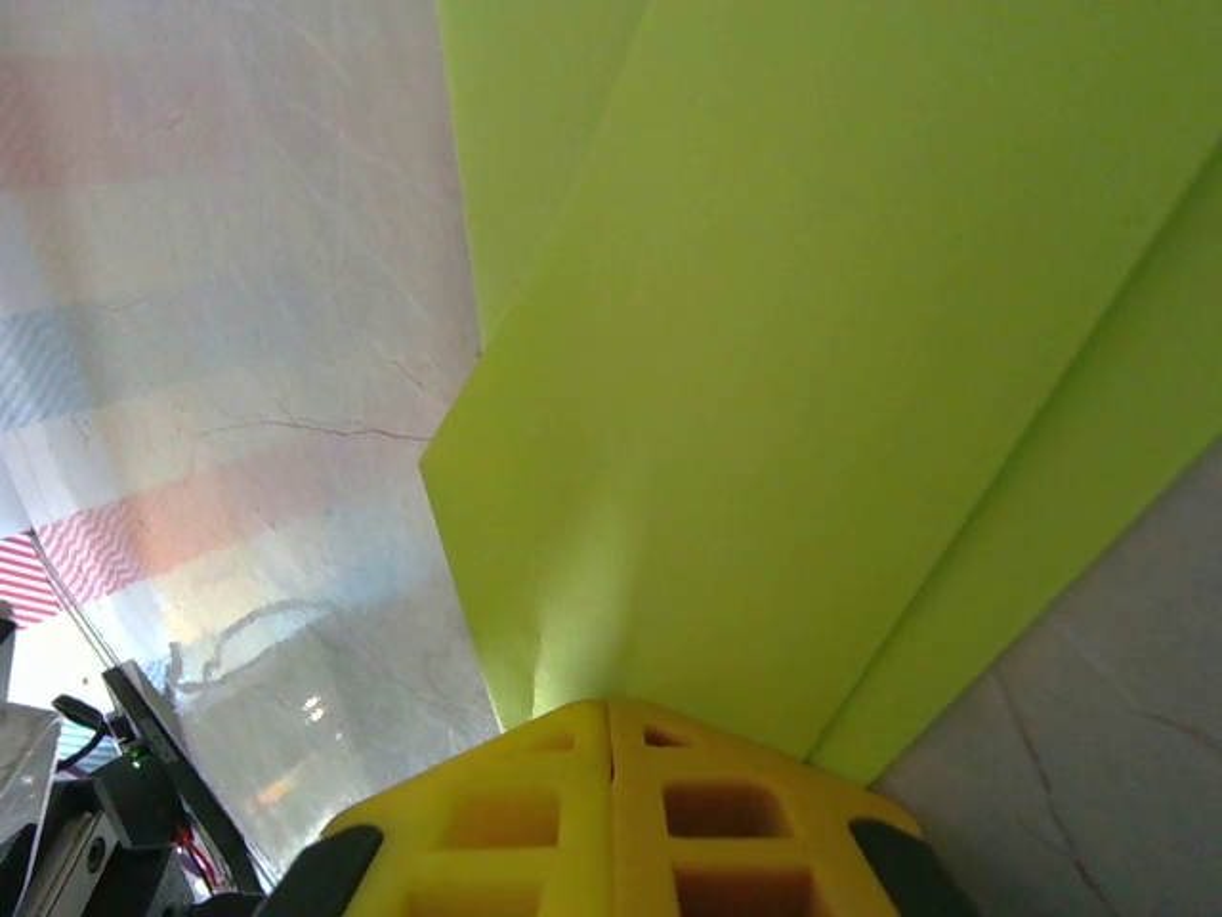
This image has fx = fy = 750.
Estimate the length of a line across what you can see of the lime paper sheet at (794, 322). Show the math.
Real size ≈ 4.2 cm
Edge pixels: (578, 179), (1004, 460)
Size in the image = √((1004 − 578)² + (460 − 179)²) = 510 px
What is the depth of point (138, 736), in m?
0.441
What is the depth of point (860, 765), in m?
0.069
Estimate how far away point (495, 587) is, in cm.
10.0
